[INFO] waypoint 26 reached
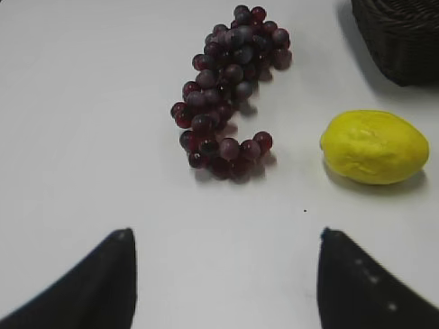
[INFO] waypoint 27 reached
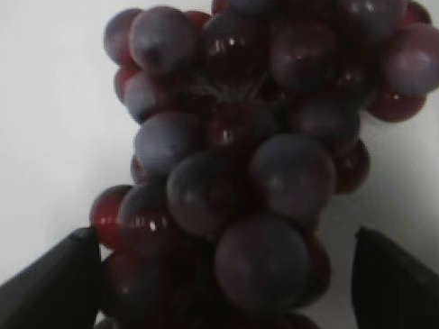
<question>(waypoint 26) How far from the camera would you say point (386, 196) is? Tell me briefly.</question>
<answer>It's roughly 40.8 cm from the lens.</answer>
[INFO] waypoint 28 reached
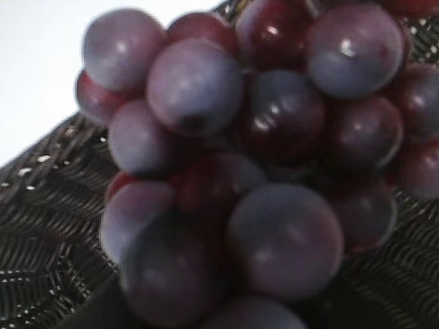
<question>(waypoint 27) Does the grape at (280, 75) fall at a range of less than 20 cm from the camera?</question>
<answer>Yep.</answer>
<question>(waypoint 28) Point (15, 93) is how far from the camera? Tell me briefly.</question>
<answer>Somewhere near 27.8 cm.</answer>
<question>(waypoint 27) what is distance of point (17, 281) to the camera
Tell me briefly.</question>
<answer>That's 9.1 cm.</answer>
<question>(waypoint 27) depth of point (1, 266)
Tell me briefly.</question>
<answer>16.2 cm.</answer>
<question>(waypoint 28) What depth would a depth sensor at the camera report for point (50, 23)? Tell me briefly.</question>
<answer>Estimated at 28.2 cm.</answer>
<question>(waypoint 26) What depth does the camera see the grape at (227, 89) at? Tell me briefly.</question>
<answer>Approximately 49.7 cm.</answer>
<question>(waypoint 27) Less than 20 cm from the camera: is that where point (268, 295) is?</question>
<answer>Yep.</answer>
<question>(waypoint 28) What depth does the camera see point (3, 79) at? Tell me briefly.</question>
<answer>About 27.9 cm.</answer>
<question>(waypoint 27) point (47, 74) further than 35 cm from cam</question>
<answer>Nope.</answer>
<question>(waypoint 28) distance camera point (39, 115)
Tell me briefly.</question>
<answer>Its depth is about 27.6 cm.</answer>
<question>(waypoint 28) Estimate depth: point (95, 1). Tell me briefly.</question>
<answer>Depth: 28.2 cm.</answer>
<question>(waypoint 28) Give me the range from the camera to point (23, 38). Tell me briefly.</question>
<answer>That's 28.1 cm.</answer>
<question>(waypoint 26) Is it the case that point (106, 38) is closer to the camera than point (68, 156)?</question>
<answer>Nope.</answer>
